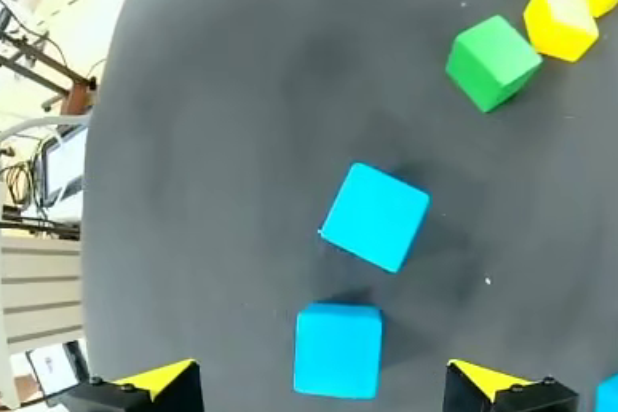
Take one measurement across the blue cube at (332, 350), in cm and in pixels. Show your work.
Physical span ≈ 3.0 cm
Endpoints: (296, 349), (380, 353)
Span in the image = √((380 − 296)² + (353 − 349)²) = 84 px
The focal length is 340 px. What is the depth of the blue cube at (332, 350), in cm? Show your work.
Distance from the camera = focal length × physical span ÷ span in the image = 340 × 3.0 ÷ 84 = 12.1 cm
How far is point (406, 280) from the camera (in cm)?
14.2
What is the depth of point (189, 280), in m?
0.154
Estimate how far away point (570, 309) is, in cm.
13.2
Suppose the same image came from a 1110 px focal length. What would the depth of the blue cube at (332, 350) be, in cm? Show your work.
Distance from the camera = focal length × physical span ÷ span in the image = 1110 × 3.0 ÷ 84 = 39.6 cm
